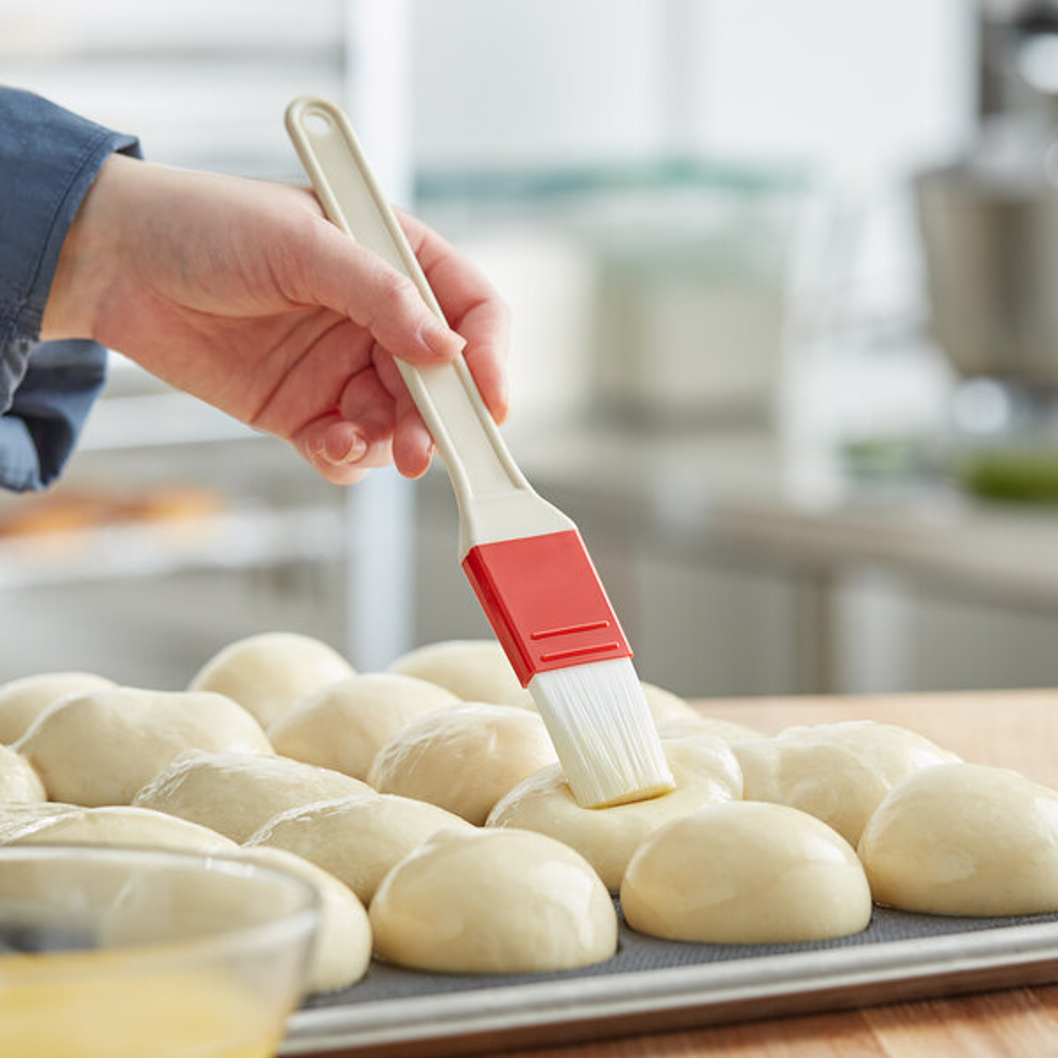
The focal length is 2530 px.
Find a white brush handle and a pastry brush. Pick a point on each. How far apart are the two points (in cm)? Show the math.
White brush handle: pixel (434, 383), depth ≈ 75.8 cm
Pastry brush: pixel (508, 521), depth ≈ 71.8 cm
Difference across the image ≈ 4.7 cm
Depth difference = 75.8 - 71.8 = 4.0 cm
Straight-line distance = √(difference across the image² + depth difference²) = √(4.7² + 4.0²) = 6.2 cm
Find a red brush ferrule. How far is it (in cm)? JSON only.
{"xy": [545, 602], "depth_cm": 70.3}
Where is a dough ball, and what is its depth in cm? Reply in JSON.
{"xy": [129, 739], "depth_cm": 74.9}
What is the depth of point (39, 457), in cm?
93.3
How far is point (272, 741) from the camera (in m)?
0.787
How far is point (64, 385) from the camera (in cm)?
92.7
